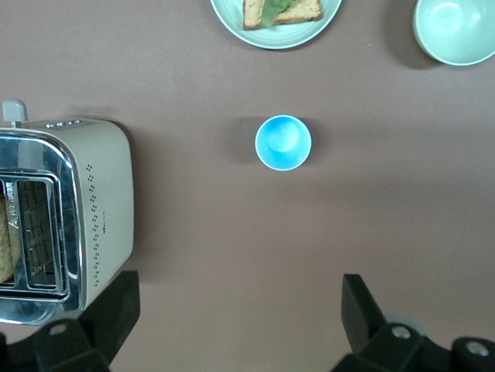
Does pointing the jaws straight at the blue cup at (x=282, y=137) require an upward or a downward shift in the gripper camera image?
Move the hand up.
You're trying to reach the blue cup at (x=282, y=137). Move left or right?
Right, no doubt.
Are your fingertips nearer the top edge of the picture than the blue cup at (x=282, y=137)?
No.
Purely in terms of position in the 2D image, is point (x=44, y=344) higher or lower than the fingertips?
In the 2D image, point (x=44, y=344) appears lower than the fingertips.
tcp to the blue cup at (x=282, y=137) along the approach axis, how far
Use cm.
That'd be 39.3 centimeters.
